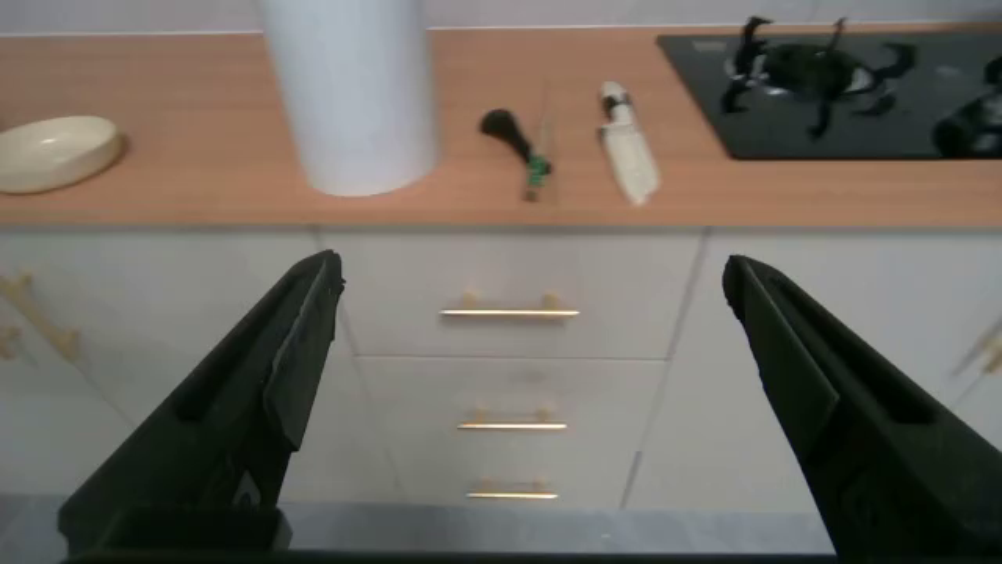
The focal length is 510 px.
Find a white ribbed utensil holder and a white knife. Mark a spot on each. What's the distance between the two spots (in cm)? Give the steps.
White ribbed utensil holder: at (351, 90), depth ≈ 41.7 cm
White knife: at (627, 143), depth ≈ 53.0 cm
Gap across the image ≈ 25.4 cm
Depth gap = 53.0 - 41.7 = 11.3 cm
Straight-line distance = sqrt(gap across the image^2 + depth gap^2) = sqrt(25.4^2 + 11.3^2) = 27.8 cm
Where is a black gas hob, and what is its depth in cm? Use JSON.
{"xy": [846, 79], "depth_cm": 62.7}
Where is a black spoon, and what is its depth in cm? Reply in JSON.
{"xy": [508, 130], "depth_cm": 54.5}
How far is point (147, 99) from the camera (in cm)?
68.3
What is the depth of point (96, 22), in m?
0.92
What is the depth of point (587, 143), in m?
0.55
